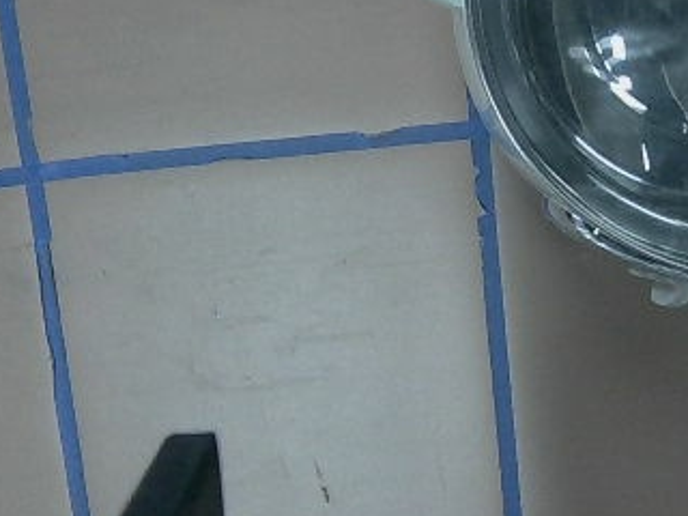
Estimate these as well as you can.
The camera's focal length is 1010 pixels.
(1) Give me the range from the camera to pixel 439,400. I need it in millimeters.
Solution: About 548 millimeters
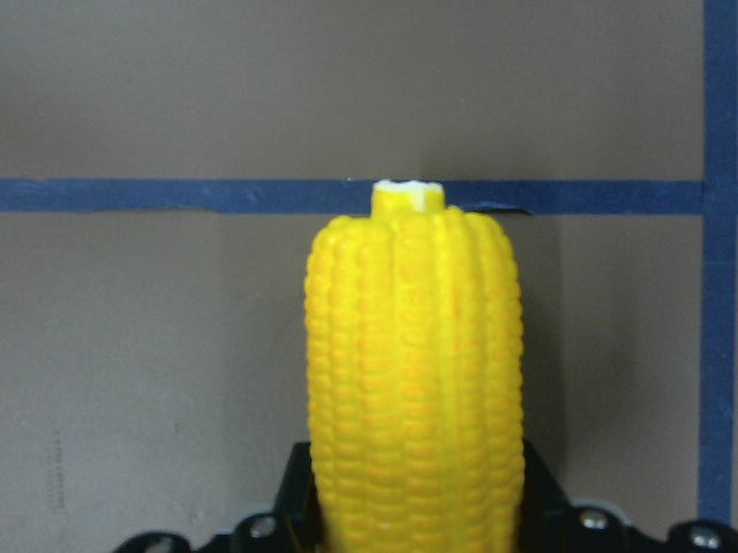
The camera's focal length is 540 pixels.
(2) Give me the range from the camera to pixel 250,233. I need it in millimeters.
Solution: About 152 millimeters
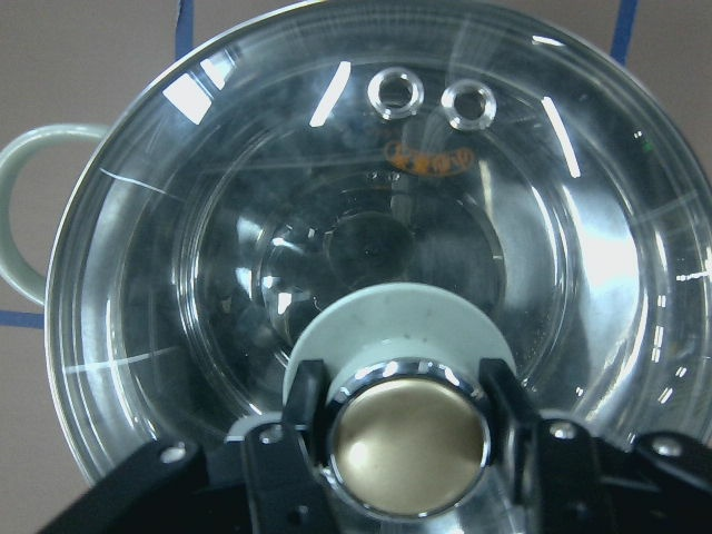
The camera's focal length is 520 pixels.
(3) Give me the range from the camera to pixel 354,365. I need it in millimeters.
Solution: About 138 millimeters
